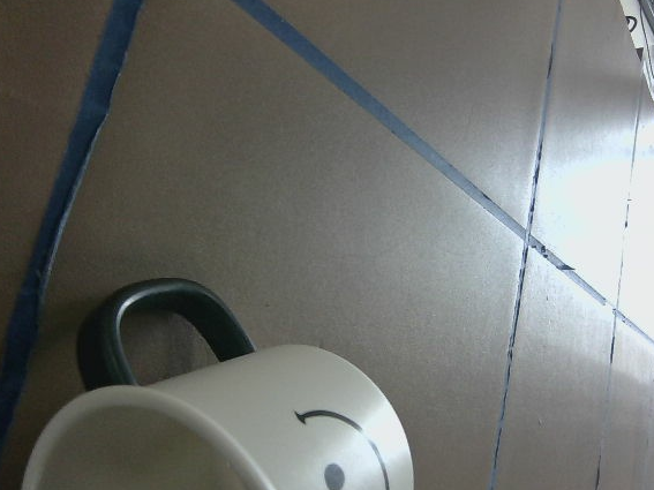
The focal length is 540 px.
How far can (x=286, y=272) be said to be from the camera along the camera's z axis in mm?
251

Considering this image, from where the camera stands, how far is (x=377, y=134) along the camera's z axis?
0.992ft

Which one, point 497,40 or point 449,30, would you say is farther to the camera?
point 497,40

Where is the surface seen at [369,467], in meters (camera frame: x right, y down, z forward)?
(0.013, 0.066, 0.158)

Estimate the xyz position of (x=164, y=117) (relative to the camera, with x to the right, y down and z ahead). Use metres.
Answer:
(-0.060, -0.047, 0.199)

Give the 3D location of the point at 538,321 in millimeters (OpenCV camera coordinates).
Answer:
(205, 74, 518)

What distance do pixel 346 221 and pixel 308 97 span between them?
0.219 feet

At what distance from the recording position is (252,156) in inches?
9.13

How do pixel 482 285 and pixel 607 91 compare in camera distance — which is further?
pixel 607 91

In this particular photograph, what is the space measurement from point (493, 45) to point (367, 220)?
0.213 m

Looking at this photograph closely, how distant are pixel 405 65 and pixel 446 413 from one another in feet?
0.780

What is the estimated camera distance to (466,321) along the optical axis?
39.8 centimetres

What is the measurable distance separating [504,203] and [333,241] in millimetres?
224

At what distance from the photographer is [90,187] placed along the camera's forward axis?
17.9cm

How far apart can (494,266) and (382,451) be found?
0.294m

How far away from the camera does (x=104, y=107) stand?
0.594ft

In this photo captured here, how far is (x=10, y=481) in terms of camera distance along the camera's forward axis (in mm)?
163

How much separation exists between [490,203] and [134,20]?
0.310 meters

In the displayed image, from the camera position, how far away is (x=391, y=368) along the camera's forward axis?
0.322 meters

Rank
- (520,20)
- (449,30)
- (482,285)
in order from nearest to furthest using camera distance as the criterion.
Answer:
1. (449,30)
2. (482,285)
3. (520,20)

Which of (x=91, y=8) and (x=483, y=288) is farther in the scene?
(x=483, y=288)

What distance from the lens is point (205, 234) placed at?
215 mm

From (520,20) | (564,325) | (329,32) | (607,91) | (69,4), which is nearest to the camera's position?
(69,4)
